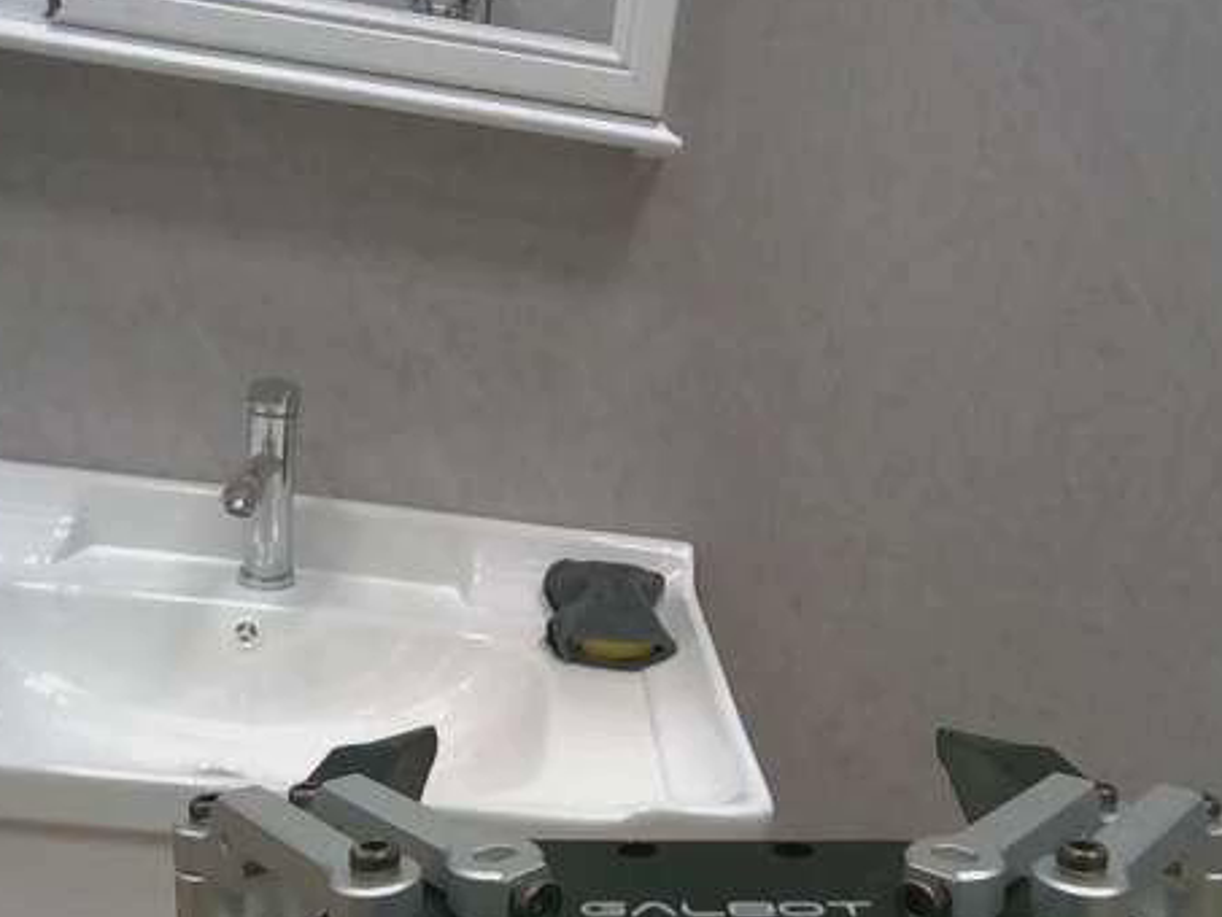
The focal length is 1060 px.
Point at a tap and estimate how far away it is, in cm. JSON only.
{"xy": [257, 497], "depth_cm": 83.2}
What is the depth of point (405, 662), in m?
0.92
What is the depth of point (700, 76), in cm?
91.1
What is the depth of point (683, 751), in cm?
72.6
